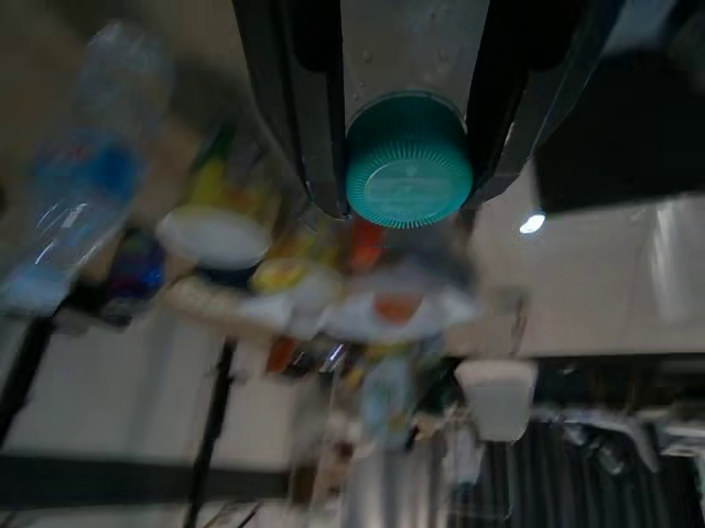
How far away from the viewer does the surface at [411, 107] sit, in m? 0.085 metres
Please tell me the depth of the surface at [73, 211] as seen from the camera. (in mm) 254 millimetres
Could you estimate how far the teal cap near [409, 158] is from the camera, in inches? 3.3 inches
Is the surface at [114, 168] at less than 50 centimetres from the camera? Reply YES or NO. YES
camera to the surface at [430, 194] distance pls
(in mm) 91 millimetres
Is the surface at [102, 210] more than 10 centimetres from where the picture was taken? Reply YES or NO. YES
